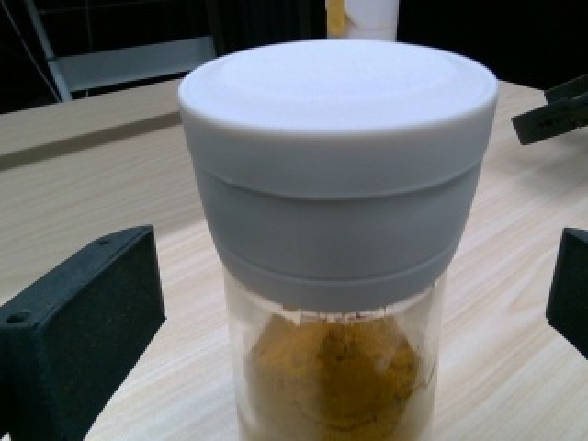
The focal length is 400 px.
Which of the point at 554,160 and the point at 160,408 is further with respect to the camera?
the point at 554,160

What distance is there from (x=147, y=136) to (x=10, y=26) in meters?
1.99

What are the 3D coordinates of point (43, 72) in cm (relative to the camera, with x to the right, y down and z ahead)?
(-121.2, -71.7, 199.7)

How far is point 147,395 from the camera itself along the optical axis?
0.581 ft

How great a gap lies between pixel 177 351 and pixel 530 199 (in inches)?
10.24

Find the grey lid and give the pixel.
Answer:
(339, 166)

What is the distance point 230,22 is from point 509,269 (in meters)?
2.44

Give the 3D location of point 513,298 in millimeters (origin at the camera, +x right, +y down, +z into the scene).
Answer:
(118, 42, 207)

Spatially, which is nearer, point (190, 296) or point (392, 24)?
point (190, 296)

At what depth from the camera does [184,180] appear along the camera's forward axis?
34.1 centimetres

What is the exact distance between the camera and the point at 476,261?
9.12 inches

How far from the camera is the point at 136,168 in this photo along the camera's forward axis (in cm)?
37.0

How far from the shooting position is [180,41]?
203.2cm

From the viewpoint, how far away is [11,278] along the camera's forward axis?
10.07 inches

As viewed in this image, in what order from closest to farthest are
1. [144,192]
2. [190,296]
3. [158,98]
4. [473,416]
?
[473,416] → [190,296] → [144,192] → [158,98]

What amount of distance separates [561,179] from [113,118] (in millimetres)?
469

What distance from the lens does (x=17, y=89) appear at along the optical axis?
201.4 centimetres

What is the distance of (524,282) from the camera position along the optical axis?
216 mm
